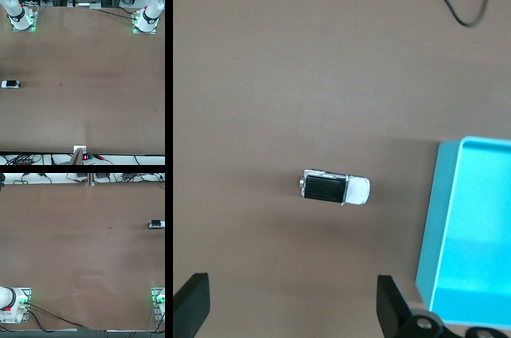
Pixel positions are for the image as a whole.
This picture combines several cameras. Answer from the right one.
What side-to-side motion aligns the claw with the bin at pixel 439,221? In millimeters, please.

Right: 231 mm

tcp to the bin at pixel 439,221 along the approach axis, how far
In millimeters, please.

328 mm

